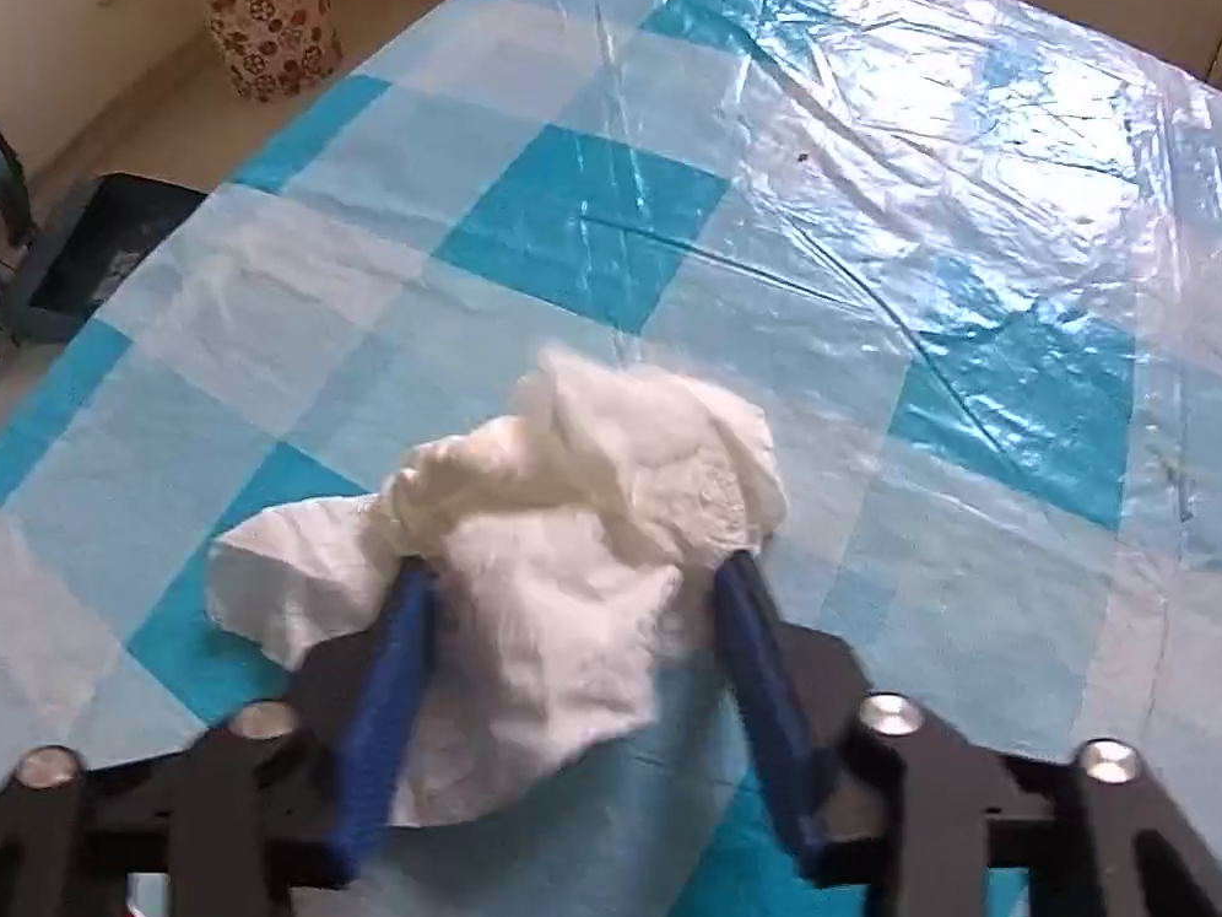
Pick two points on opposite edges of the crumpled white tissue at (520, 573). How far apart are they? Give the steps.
True span ≈ 5.3 cm
Edges: (442, 438), (615, 738)
Span in pixels = sqrt((615 - 442)^2 + (738 - 438)^2) = 346 px
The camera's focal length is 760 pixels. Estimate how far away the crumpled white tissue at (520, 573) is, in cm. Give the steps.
Depth = focal length * true span / span in pixels = 760 * 5.3 / 346 = 11.6 cm
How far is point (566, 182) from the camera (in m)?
0.188
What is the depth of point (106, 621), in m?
0.128
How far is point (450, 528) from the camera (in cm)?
11.4
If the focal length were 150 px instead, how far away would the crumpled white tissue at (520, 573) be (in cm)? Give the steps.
Depth = focal length * true span / span in pixels = 150 * 5.3 / 346 = 2.3 cm
